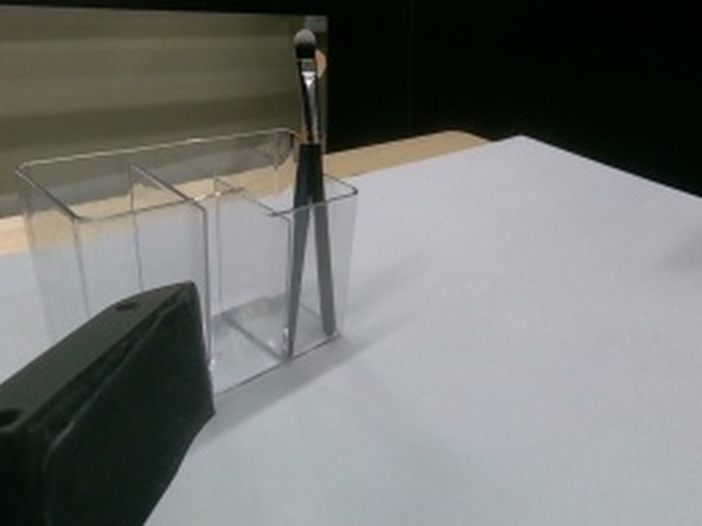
larger camera distance the spot at pixel [457, 279] or the spot at pixel [428, 345]: the spot at pixel [457, 279]
larger camera distance the spot at pixel [246, 511] or the spot at pixel [655, 196]: the spot at pixel [655, 196]
larger camera distance the spot at pixel [340, 110] or the spot at pixel [700, 254]: the spot at pixel [340, 110]
the spot at pixel [644, 415] distance to camera: 28.3 centimetres
